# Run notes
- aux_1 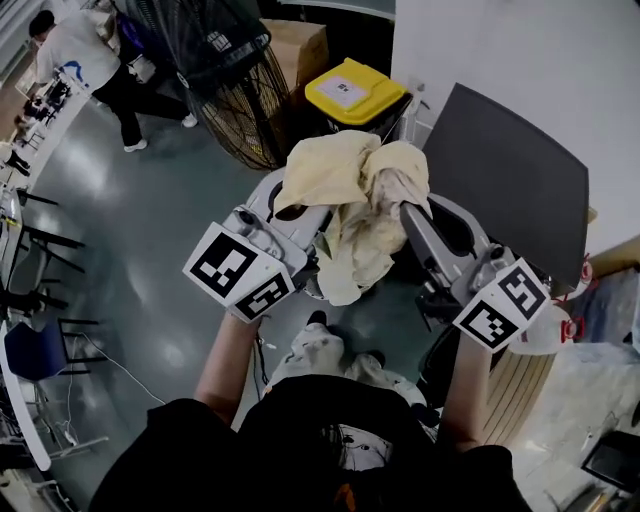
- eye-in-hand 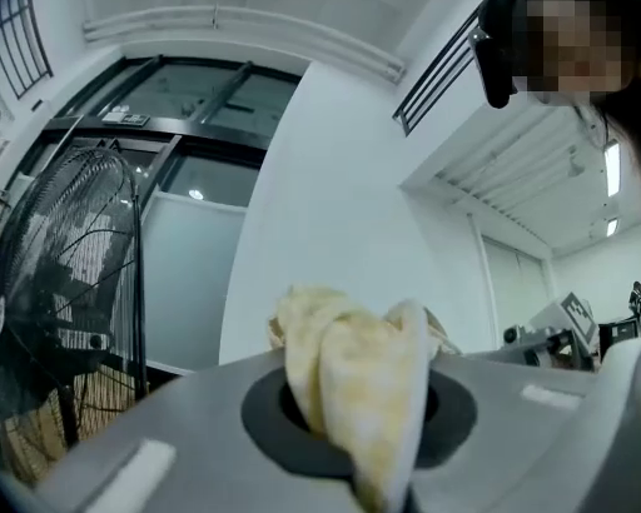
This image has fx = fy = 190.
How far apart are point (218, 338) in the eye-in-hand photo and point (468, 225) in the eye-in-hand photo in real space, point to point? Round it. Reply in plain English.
Point (468, 225) in the eye-in-hand photo lies at a distance from point (218, 338) in the eye-in-hand photo of about 2.7 metres.
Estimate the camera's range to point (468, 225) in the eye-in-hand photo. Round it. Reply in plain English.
Relative to the camera, point (468, 225) in the eye-in-hand photo sits at a depth of 1.8 metres.
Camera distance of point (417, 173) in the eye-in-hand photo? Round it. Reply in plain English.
The depth of point (417, 173) in the eye-in-hand photo is 1.4 metres.
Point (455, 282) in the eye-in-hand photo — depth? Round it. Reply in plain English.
The distance from the camera to point (455, 282) in the eye-in-hand photo is 1.4 metres.
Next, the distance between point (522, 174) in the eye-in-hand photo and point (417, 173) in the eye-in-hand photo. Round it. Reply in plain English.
As the crow flies, point (522, 174) in the eye-in-hand photo to point (417, 173) in the eye-in-hand photo is 1.5 metres.
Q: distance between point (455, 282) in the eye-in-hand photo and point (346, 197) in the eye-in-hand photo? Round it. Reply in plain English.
Going straight from point (455, 282) in the eye-in-hand photo to point (346, 197) in the eye-in-hand photo covers 1.2 metres.
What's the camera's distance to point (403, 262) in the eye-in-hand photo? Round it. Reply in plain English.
The camera sees point (403, 262) in the eye-in-hand photo at a depth of 1.3 metres.
